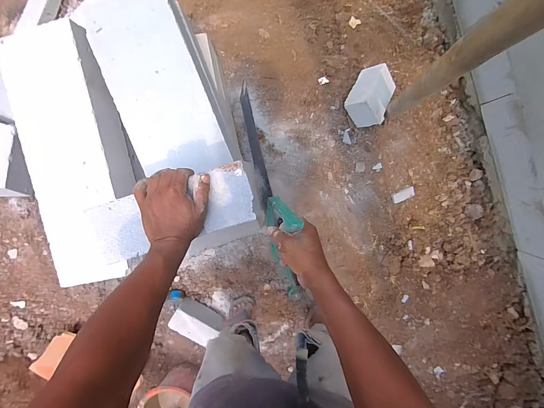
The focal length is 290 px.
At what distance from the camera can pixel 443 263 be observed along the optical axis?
4.318ft

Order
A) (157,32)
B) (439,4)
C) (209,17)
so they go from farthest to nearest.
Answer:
1. (439,4)
2. (209,17)
3. (157,32)

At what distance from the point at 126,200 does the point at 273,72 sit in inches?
32.03

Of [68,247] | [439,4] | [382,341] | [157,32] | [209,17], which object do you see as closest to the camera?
[382,341]

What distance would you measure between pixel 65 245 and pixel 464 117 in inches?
61.73

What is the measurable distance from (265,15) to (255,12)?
39mm

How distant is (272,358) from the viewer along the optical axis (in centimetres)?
134.2

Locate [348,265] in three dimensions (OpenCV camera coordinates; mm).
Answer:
(315, 254, 1204)

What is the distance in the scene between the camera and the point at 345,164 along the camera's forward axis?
1.224 meters

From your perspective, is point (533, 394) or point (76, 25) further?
point (533, 394)

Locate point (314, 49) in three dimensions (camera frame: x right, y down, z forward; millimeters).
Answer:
(175, -641, 1216)

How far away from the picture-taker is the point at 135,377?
29.7 centimetres

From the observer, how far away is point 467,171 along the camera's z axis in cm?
132.3

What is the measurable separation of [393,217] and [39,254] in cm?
138.3

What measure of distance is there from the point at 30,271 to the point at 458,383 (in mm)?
1839

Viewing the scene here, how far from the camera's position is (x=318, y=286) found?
440 millimetres

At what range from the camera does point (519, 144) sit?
107.2 cm

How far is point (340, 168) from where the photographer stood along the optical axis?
1.212 metres

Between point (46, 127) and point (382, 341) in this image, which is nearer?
point (382, 341)

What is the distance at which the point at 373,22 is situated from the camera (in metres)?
1.293

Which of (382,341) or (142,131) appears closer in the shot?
(382,341)

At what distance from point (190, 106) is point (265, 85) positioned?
1.608ft

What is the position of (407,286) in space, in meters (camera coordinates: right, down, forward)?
(0.610, 0.371, 1.321)
